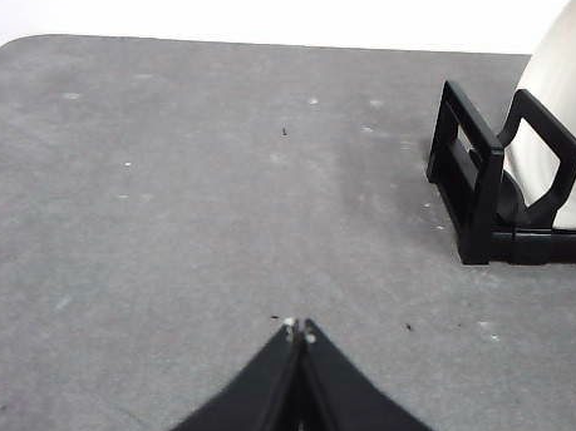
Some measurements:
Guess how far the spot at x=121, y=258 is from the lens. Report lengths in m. 0.346 m.
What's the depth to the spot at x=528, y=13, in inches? 29.0 in.
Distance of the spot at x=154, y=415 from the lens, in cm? 25.2 cm.
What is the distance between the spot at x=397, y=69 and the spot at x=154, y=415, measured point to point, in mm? 535 mm.
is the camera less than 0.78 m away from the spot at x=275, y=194 Yes.
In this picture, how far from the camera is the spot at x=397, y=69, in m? 0.679 m.
